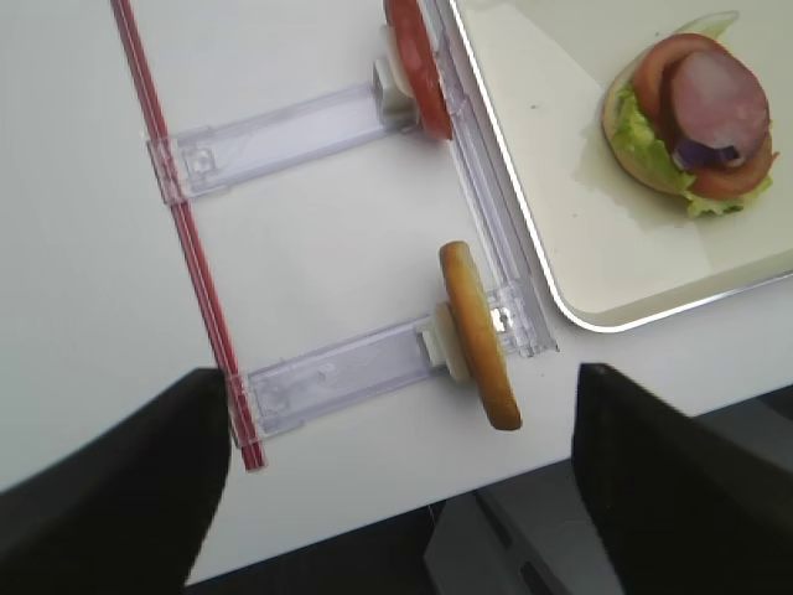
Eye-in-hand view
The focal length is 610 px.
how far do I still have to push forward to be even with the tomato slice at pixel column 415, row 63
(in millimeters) 213 mm.
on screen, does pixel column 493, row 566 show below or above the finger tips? Below.
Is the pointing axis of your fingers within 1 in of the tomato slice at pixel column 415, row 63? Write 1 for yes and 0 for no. 0
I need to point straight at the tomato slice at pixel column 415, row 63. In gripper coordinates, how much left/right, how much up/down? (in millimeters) Right 10 mm, up 55 mm.
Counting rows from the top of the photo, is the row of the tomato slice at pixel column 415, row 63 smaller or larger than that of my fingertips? Smaller.
